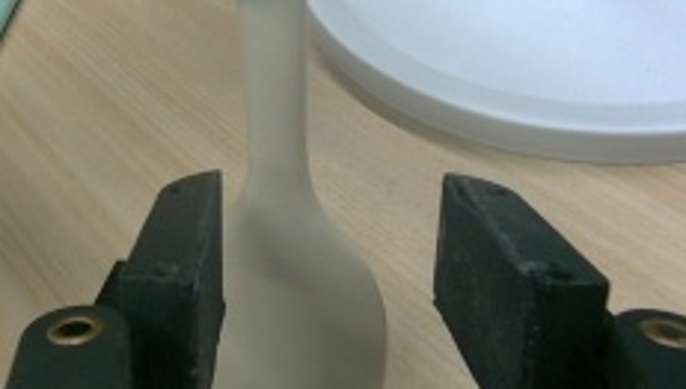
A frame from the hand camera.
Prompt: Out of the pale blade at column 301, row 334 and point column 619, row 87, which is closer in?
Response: The pale blade at column 301, row 334

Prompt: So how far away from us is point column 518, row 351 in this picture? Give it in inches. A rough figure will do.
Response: Approx. 3 in

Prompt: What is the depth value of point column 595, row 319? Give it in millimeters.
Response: Approx. 74 mm

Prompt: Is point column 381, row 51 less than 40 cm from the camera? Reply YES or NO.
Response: YES

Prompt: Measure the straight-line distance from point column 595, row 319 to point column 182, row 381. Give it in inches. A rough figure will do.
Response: Approx. 2 in

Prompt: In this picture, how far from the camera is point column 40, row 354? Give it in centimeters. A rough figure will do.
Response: Approx. 6 cm

